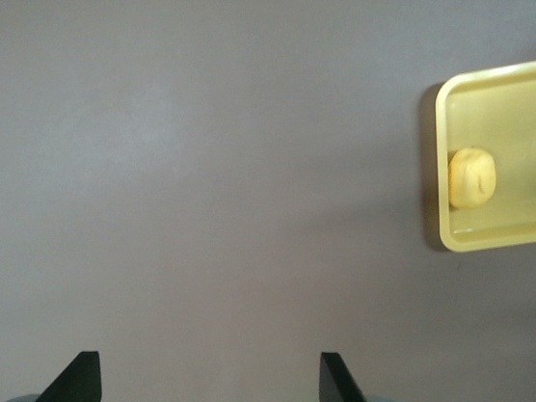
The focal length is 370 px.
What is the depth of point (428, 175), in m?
0.578
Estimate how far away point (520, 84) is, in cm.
54.5
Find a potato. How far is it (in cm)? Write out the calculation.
Position in the image: (472, 178)
Endpoints: (472, 147), (472, 207)
Size in the image = 207 - 147 = 60 px
Physical size ≈ 8.7 cm
Depth = focal length × physical size / size in the image = 370 × 8.7 / 60 = 53.6 cm
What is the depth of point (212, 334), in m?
0.662
